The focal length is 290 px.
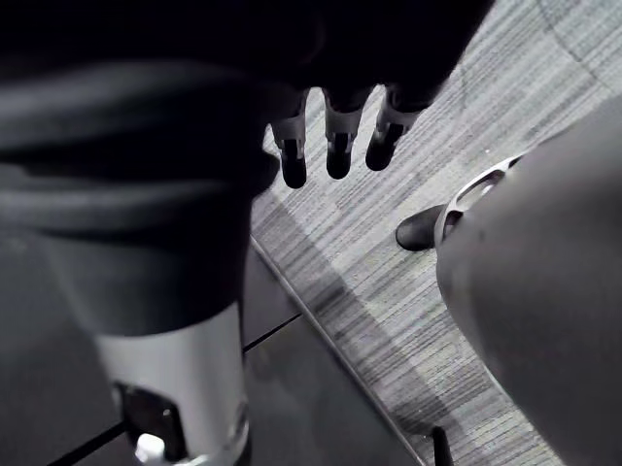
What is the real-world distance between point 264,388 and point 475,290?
0.191 meters

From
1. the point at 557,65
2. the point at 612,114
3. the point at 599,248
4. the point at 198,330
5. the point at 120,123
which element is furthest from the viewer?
the point at 557,65

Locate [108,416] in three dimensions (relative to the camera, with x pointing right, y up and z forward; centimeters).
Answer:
(-10.1, -8.9, 15.1)

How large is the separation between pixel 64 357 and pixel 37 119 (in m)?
0.163

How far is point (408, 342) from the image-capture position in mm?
567

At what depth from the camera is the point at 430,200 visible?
1.835 ft

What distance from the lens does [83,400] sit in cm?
14.8

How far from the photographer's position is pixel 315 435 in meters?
0.261

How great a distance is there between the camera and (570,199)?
12.1 centimetres

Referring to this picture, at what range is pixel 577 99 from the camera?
0.483 m

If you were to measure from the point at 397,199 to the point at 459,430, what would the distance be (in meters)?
0.448

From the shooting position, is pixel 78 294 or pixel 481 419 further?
pixel 481 419

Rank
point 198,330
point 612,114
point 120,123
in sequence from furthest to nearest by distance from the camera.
point 612,114
point 198,330
point 120,123

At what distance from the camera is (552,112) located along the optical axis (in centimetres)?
49.6

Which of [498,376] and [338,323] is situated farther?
[338,323]

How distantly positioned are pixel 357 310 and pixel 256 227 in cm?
28.8

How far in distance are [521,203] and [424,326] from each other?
46.1cm

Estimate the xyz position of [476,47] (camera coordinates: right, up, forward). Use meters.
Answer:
(0.317, 0.361, 0.530)

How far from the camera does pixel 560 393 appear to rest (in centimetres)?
11.1

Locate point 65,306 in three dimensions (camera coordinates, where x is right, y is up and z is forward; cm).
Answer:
(-14.0, -3.6, 17.2)

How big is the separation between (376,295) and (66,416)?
0.518 metres

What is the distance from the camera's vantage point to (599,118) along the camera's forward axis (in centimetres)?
14.5

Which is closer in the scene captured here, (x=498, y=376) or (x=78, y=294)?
(x=78, y=294)
